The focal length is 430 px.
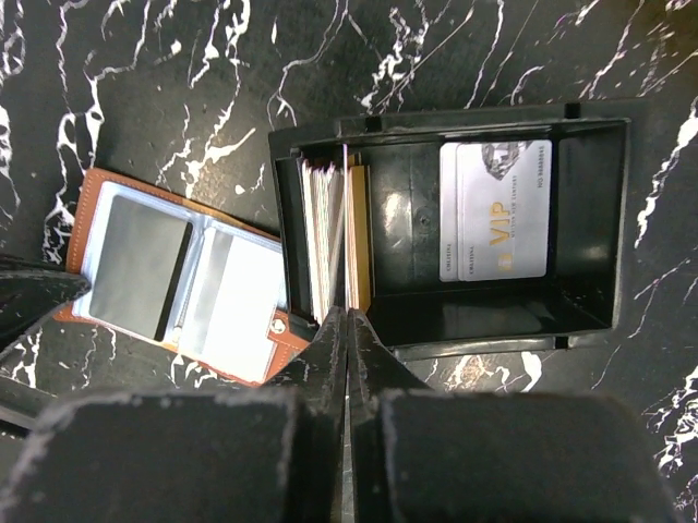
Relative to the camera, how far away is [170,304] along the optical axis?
278 millimetres

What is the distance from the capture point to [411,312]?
258 millimetres

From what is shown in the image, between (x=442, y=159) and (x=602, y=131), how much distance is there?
0.087 meters

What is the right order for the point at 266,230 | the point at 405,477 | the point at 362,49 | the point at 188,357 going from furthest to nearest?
the point at 188,357
the point at 266,230
the point at 362,49
the point at 405,477

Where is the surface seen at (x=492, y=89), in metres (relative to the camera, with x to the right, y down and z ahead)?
(0.085, -0.108, 0.260)

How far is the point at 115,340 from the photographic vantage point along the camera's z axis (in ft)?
0.975

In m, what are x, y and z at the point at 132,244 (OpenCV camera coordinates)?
(-0.139, -0.014, 0.268)

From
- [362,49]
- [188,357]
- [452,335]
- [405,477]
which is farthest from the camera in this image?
[188,357]

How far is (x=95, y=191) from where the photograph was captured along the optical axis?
26.0cm

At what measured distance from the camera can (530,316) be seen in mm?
238

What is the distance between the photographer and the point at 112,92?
25.8 cm

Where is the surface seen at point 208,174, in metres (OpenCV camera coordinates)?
(-0.092, -0.058, 0.270)

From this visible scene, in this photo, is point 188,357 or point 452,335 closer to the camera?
point 452,335

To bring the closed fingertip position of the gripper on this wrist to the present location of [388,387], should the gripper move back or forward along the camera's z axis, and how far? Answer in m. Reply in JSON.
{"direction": "back", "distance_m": 0.067}

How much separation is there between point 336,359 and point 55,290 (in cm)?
23.3

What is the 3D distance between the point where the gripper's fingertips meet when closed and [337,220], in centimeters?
8.2

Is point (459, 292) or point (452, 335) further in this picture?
point (459, 292)

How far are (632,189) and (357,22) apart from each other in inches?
6.93

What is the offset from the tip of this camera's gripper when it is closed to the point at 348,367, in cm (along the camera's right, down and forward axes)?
(0.1, 0.3, -5.4)

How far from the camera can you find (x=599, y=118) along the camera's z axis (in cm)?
18.9

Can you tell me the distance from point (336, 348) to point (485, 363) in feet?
0.741

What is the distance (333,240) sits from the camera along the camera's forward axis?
0.725 feet

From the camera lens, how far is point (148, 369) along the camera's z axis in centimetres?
30.3

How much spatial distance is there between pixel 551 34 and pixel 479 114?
116mm

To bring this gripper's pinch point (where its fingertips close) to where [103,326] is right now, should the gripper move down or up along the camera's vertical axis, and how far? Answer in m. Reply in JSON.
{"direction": "down", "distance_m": 0.022}

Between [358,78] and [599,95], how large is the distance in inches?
5.87
